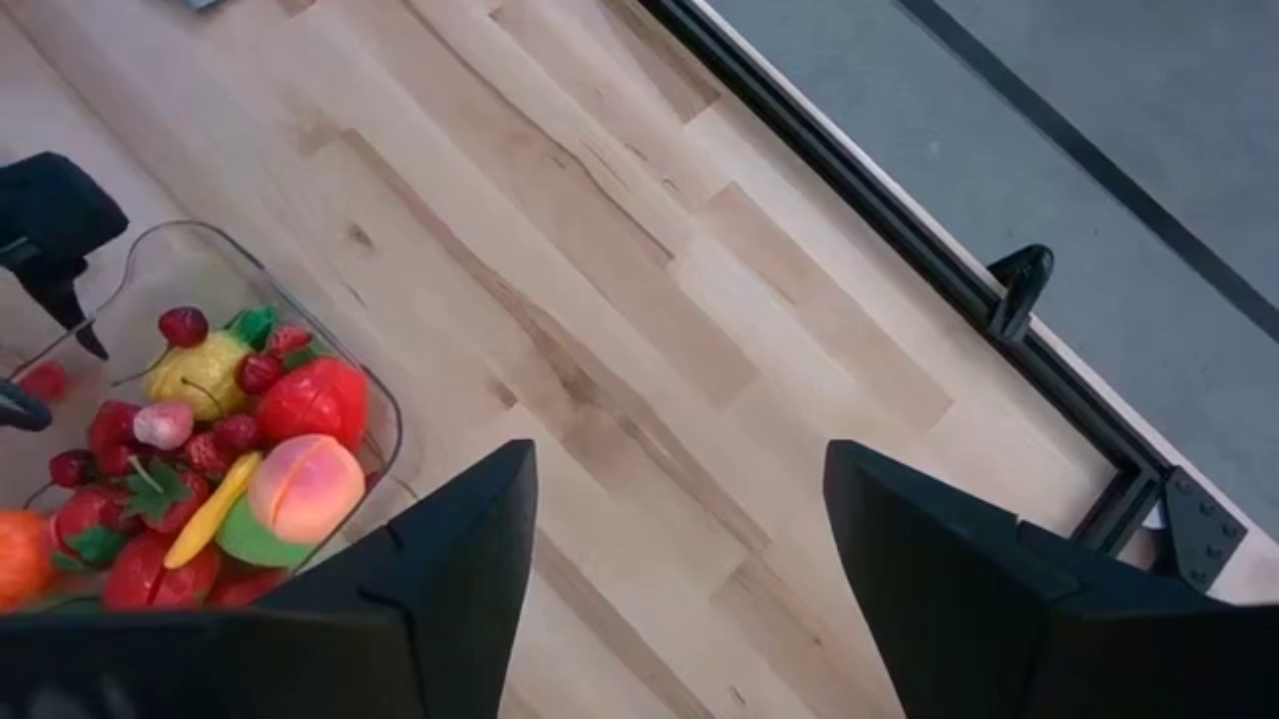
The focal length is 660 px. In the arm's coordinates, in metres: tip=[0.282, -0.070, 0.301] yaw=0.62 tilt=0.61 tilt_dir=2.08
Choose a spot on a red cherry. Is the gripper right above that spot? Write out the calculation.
Red cherry: at (68, 466)
Going straight down, the gripper lands at: (617, 507)
Error right in the image ≈ -0.307 m
Error up in the image ≈ 0.020 m
Image right, in the arm's axes = (cos(yaw), sin(yaw)) = (cos(0.62), sin(0.62)) = (0.814, 0.581)
Image up, in the arm's axes = (-sin(yaw), cos(yaw)) = (-0.581, 0.814)
Move = error right × image right + error up × image up = -0.307 × (0.814, 0.581) + 0.020 × (-0.581, 0.814) = (-0.262, -0.162) m
New position = tip + move = (0.282, -0.070) + (-0.262, -0.162) = (0.020, -0.232) m
Distance to move = √((-0.262)² + (-0.162)²) = 0.308 m
Lined up (within 0.02 m)? 0.308 ≥ 0.02, so no
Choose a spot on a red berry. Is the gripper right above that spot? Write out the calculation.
Red berry: at (184, 326)
Going straight down, the gripper lands at: (617, 507)
Error right in the image ≈ -0.241 m
Error up in the image ≈ 0.095 m
Image right, in the arm's axes = (cos(yaw), sin(yaw)) = (cos(0.62), sin(0.62)) = (0.814, 0.581)
Image up, in the arm's axes = (-sin(yaw), cos(yaw)) = (-0.581, 0.814)
Move = error right × image right + error up × image up = -0.241 × (0.814, 0.581) + 0.095 × (-0.581, 0.814) = (-0.251, -0.063) m
New position = tip + move = (0.282, -0.070) + (-0.251, -0.063) = (0.031, -0.133) m
Distance to move = √((-0.251)² + (-0.063)²) = 0.259 m
Lined up (within 0.02 m)? 0.259 ≥ 0.02, so no
